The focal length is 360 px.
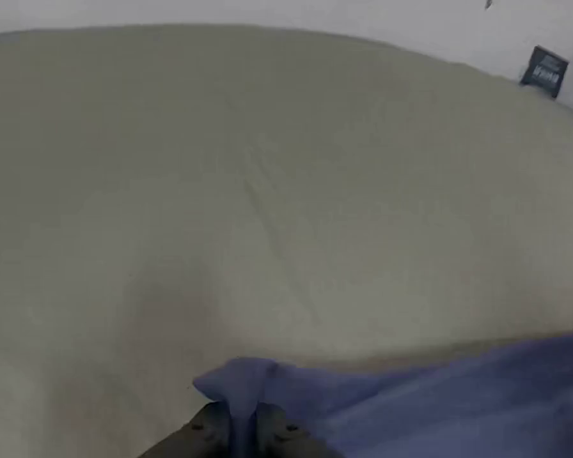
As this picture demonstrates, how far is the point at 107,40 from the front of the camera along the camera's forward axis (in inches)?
21.36

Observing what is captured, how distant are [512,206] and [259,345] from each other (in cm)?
32.7

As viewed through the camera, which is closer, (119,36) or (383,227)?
(383,227)

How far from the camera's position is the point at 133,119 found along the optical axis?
1.131 ft

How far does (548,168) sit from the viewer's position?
18.23 inches

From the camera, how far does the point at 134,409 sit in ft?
0.519

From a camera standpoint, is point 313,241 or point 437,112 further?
point 437,112

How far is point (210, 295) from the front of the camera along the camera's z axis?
0.216 m

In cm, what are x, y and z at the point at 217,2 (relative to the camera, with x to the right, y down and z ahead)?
(-13.7, -49.7, 68.6)

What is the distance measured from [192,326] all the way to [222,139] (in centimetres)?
20.1

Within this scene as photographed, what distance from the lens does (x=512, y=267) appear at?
11.38 inches

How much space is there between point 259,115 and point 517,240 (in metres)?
0.298

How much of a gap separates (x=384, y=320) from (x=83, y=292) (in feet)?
0.633

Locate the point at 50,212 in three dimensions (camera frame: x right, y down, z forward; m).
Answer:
(-0.179, -0.016, 0.238)

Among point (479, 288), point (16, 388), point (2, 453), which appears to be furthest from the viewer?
point (479, 288)

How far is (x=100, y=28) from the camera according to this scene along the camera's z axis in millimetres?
618

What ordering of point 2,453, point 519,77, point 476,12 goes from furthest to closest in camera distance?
point 519,77 → point 476,12 → point 2,453

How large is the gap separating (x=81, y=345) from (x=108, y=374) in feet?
0.082

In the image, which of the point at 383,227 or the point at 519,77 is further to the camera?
the point at 519,77

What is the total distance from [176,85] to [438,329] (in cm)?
39.2

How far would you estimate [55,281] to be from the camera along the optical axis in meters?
0.199

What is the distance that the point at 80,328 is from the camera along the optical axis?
0.182 metres

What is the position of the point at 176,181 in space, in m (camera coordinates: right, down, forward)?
(-0.089, -0.040, 0.285)
